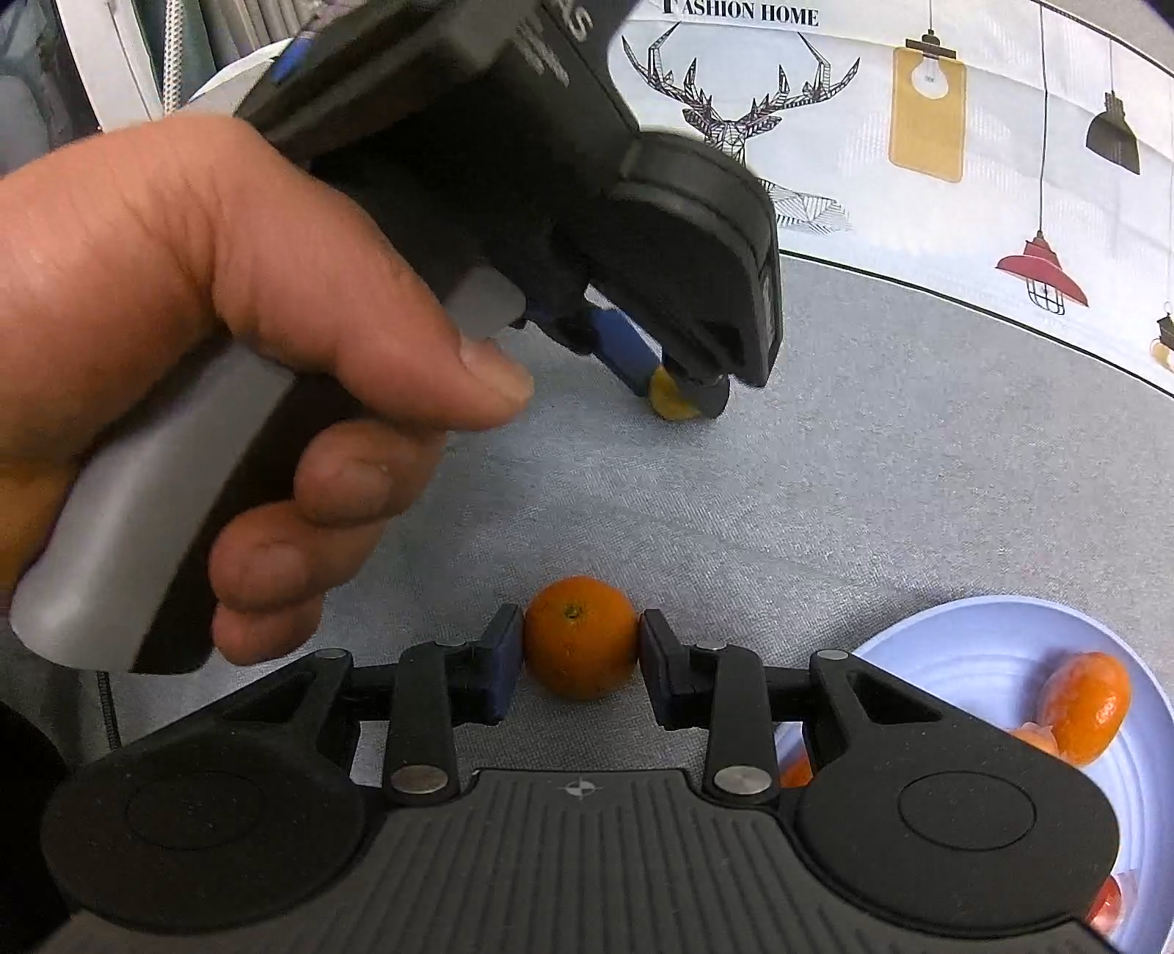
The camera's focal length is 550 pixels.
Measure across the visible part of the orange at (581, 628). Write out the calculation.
Real span ≈ 3.5 cm
Edge pixels: (581, 575), (581, 701)
Span in pixels = 701 - 575 = 126 px
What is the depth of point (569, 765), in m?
0.157
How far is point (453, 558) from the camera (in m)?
0.208
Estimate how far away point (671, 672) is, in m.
0.102
